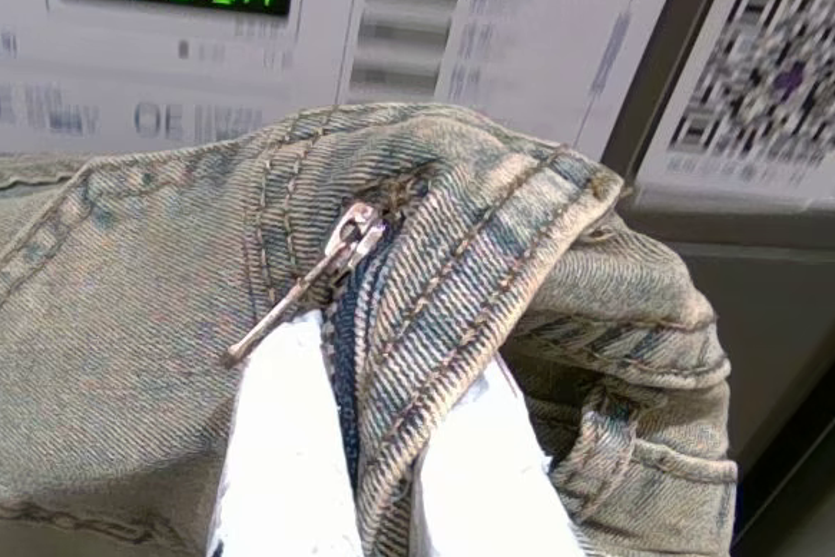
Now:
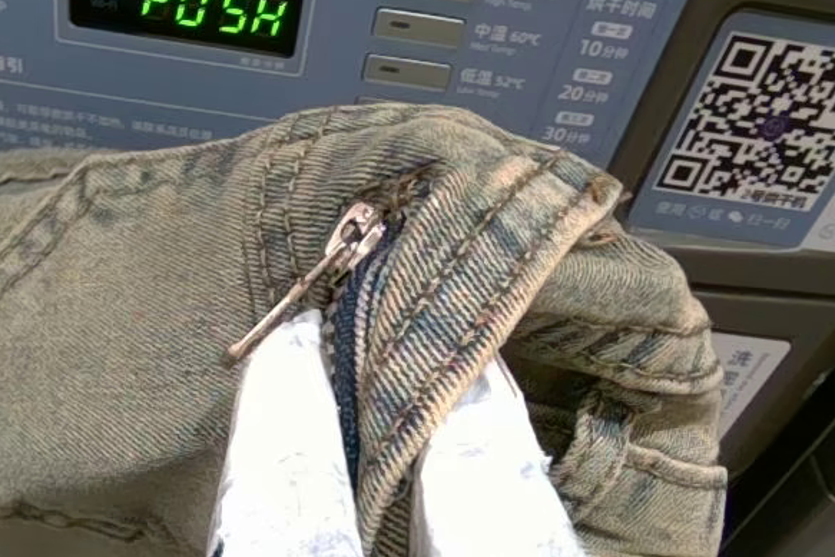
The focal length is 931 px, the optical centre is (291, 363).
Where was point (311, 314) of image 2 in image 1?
moved
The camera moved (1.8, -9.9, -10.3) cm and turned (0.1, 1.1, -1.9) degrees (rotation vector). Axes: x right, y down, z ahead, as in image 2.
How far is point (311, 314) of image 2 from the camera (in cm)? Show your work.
Same point in image 1: it moved, so can't triangulate
Depth ≈ 12.6 cm
